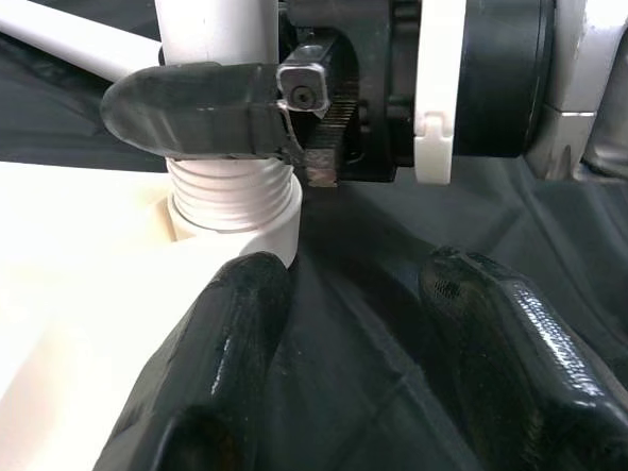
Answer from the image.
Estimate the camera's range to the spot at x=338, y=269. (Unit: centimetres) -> 17.7 centimetres
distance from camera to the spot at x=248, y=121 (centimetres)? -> 10.5 centimetres
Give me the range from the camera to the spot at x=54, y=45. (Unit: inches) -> 9.5 inches
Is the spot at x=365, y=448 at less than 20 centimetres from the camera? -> Yes
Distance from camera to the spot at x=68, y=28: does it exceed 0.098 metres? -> Yes
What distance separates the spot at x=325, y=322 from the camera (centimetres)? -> 16.0 centimetres
